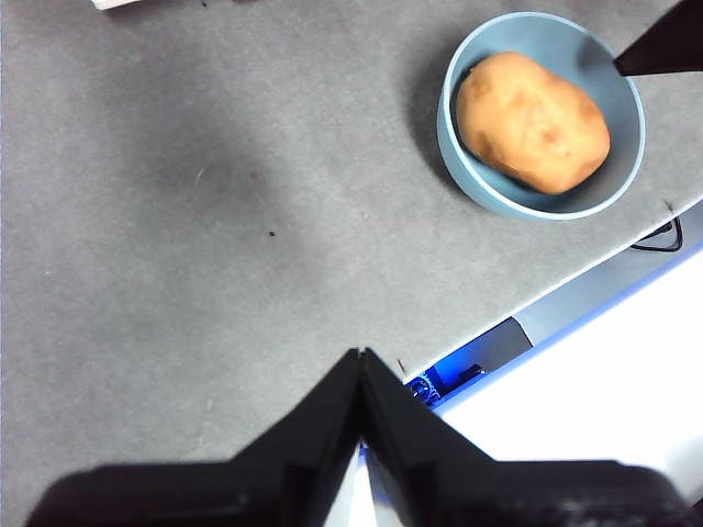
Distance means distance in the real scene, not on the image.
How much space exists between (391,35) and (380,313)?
0.18m

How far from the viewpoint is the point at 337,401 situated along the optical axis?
3.91 inches

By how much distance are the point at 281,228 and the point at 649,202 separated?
24.4cm

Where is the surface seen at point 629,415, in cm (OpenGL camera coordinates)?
(17.4, -9.8, -32.4)

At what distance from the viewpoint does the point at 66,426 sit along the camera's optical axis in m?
0.25

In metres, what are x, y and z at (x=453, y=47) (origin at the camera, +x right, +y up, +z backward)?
(0.061, 0.142, -0.329)

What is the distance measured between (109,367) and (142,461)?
0.05 m

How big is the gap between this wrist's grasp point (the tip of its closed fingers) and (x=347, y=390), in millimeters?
19

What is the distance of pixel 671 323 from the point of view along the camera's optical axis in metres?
0.33

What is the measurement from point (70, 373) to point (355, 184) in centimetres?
18.3

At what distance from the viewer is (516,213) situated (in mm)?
263

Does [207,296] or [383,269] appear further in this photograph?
[383,269]

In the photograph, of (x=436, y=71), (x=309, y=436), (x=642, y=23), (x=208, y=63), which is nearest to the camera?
(x=309, y=436)

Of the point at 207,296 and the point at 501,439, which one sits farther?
the point at 501,439

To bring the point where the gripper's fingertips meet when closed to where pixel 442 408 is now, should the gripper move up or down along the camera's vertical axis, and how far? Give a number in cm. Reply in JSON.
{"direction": "down", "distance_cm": 5.7}

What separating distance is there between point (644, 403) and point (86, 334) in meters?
0.34

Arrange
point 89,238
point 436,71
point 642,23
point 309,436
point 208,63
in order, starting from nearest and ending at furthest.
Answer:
point 309,436 → point 89,238 → point 208,63 → point 436,71 → point 642,23

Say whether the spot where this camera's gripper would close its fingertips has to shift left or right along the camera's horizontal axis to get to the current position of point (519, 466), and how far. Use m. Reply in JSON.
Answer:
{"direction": "right", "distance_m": 0.017}

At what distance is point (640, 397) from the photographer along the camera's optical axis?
0.33 m

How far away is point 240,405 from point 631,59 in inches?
10.71

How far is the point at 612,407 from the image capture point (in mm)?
320

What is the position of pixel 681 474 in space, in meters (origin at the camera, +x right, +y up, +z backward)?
(0.210, -0.138, -0.326)

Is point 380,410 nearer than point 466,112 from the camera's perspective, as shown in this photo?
Yes

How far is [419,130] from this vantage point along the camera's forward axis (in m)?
0.31

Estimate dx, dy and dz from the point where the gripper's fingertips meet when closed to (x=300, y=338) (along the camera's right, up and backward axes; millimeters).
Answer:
(-34, -12, -155)

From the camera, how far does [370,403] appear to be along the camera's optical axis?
0.336ft

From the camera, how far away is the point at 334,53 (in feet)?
1.02
